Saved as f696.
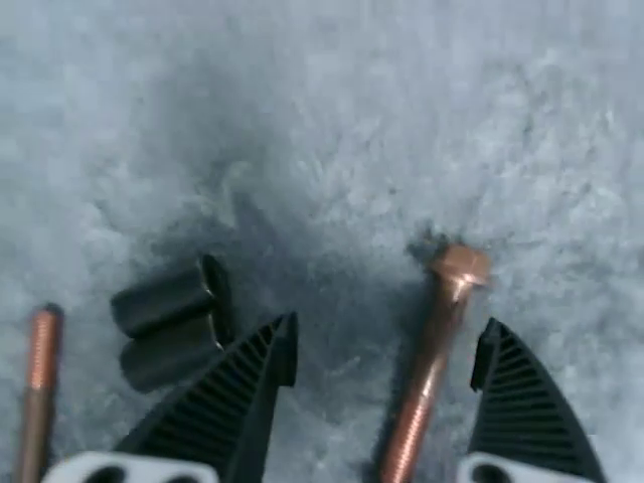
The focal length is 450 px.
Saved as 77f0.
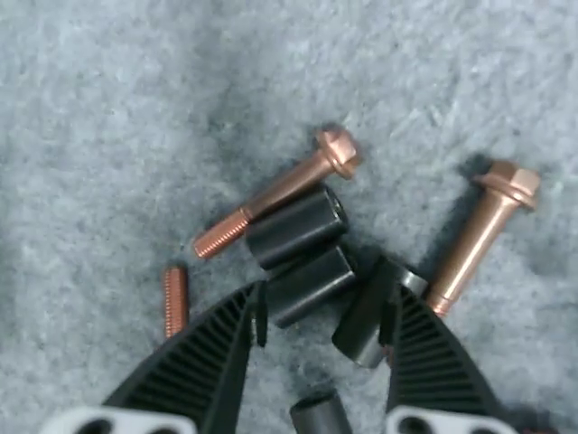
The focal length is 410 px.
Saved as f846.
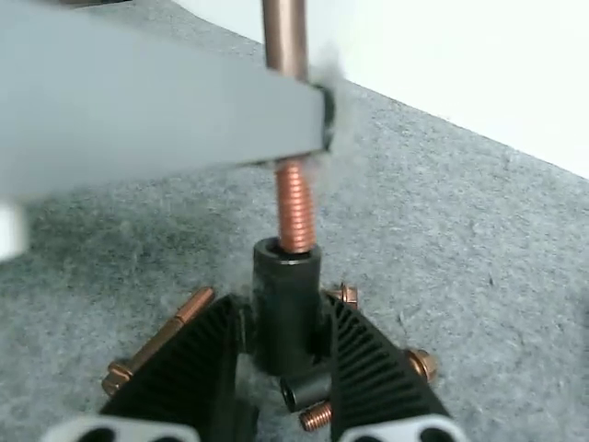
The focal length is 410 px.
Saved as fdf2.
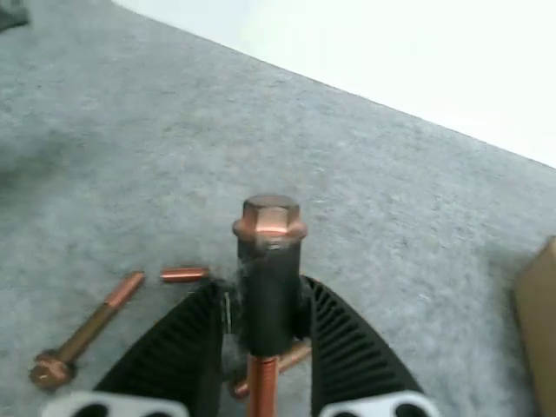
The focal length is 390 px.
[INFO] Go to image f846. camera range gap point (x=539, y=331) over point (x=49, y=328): 0.036 meters.
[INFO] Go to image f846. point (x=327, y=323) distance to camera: 0.116 meters.
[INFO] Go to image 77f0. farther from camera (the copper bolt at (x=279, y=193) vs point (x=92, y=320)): Point (x=92, y=320).
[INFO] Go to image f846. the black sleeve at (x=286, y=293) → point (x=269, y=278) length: 0.006 meters.
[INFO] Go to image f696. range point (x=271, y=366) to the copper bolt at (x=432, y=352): 0.050 meters.
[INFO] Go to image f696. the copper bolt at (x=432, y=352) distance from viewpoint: 0.132 meters.
